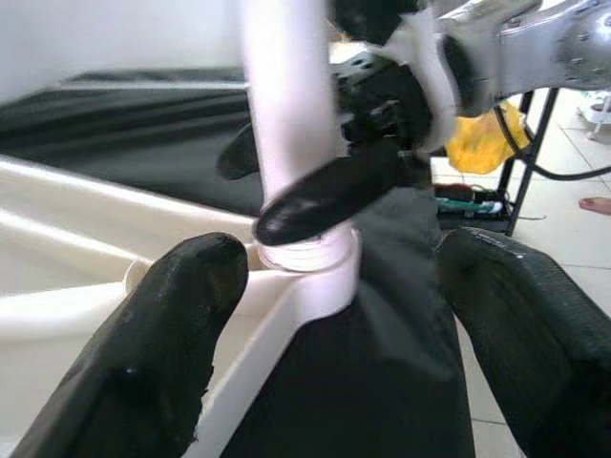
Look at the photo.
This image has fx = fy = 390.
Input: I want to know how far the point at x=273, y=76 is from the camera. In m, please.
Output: 0.167 m.
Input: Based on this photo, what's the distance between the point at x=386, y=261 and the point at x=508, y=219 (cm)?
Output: 92.4 cm.
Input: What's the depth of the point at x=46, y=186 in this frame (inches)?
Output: 12.1 in.
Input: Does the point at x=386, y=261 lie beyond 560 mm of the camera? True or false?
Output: False.
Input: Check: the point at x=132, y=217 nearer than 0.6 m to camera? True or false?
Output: True.
